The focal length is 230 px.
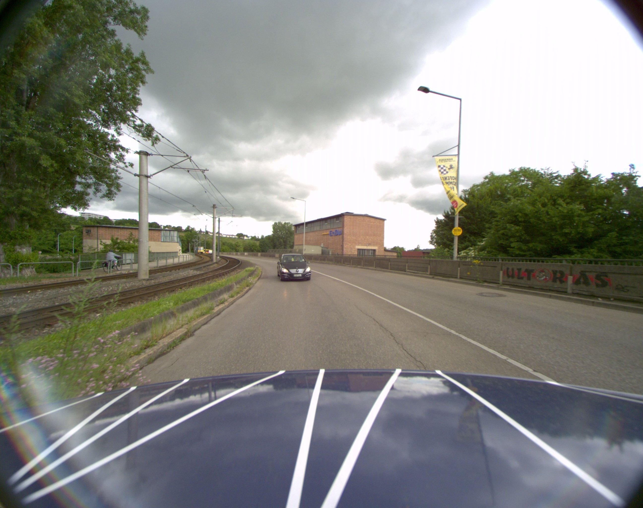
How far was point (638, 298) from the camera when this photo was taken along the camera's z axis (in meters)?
5.42

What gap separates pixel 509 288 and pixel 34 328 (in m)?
13.4

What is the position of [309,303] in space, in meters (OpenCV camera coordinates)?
(-0.46, 1.60, 7.67)

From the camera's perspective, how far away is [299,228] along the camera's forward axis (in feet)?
198

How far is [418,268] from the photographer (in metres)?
13.9

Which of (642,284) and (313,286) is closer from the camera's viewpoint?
(642,284)

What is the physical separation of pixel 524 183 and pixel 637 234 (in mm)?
16193

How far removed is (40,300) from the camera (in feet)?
24.6

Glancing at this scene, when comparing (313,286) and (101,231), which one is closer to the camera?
(313,286)

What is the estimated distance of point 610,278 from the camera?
590 cm

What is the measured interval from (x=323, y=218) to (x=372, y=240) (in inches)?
662

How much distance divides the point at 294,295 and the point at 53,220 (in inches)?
698

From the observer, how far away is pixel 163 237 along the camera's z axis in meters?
44.1

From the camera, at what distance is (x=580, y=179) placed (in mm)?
12632

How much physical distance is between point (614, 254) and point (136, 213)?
81.8 feet

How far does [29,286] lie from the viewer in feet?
33.5

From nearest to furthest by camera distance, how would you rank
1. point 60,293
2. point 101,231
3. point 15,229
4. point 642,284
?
1. point 642,284
2. point 60,293
3. point 15,229
4. point 101,231

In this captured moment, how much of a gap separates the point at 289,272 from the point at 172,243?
42737 mm

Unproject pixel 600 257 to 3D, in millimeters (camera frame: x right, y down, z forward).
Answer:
(12704, 32, 10321)

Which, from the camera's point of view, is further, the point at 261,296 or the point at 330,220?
the point at 330,220

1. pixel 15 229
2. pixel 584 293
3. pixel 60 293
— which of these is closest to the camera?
pixel 584 293

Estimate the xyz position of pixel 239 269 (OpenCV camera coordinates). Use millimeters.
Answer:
(-7123, 1149, 19376)

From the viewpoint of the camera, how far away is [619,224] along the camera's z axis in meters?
11.4
